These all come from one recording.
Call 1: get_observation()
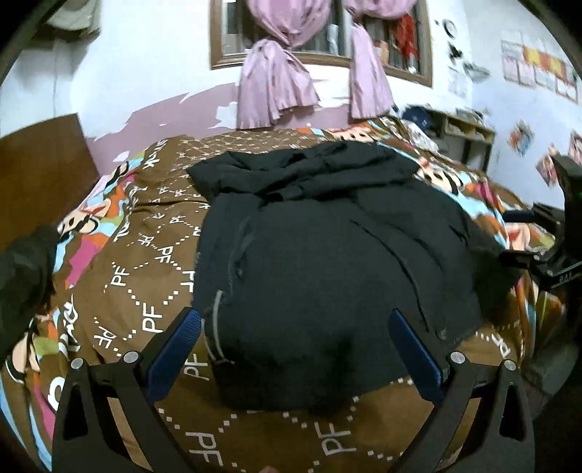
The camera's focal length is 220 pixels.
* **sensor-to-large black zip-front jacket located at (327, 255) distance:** 20 cm.
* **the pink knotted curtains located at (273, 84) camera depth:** 100 cm.
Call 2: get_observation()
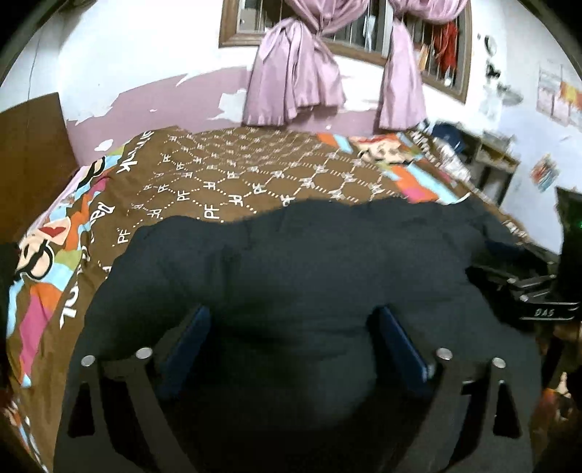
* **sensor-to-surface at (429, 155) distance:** 93 cm.
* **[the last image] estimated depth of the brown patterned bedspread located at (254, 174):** 50 cm.
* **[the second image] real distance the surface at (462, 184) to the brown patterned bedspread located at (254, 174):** 99 cm.
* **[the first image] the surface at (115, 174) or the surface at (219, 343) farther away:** The surface at (115, 174).
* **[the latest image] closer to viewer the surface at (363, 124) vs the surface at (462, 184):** The surface at (462, 184).
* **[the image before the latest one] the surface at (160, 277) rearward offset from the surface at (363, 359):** 9 cm.
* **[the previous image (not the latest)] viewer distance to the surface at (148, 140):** 101 cm.
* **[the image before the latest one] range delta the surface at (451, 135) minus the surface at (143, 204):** 78 cm.
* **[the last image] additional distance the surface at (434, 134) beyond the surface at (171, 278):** 100 cm.
